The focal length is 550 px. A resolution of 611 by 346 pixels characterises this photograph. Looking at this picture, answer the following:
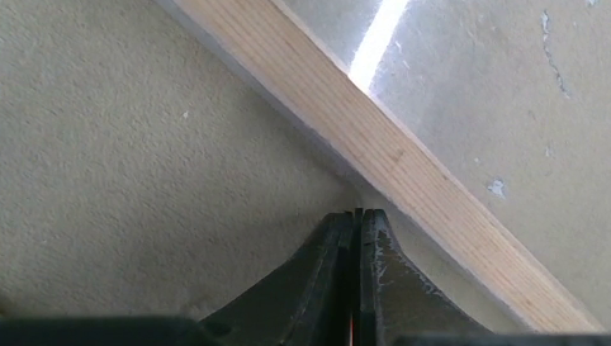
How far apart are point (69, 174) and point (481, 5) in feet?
0.382

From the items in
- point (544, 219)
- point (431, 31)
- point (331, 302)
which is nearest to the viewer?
point (331, 302)

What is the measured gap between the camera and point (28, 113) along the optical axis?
0.405 ft

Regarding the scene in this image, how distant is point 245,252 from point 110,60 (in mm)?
57

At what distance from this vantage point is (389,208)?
0.499 ft

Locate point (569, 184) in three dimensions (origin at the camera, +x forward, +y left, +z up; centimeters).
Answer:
(17.8, -9.1, -0.4)

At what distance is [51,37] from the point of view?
0.398 ft

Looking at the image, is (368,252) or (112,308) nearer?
(368,252)

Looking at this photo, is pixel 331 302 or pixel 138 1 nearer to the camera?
pixel 331 302

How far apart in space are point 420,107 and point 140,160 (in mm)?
75

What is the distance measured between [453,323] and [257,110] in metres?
0.079

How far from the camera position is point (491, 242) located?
158 mm

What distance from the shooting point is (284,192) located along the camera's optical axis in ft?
0.476

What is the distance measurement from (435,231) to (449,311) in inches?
2.76

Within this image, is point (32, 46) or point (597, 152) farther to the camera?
point (597, 152)

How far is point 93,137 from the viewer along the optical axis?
0.128 meters

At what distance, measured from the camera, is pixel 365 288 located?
9.2 centimetres

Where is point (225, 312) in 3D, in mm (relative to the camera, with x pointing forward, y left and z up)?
(84, 11, -20)

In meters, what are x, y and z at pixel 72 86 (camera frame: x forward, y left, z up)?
(0.125, 0.050, 0.019)

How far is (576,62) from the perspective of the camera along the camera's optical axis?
6.59 inches

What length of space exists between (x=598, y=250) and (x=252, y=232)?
5.07 inches

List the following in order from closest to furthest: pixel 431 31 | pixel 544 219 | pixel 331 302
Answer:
pixel 331 302, pixel 431 31, pixel 544 219

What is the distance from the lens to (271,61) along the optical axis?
125 millimetres
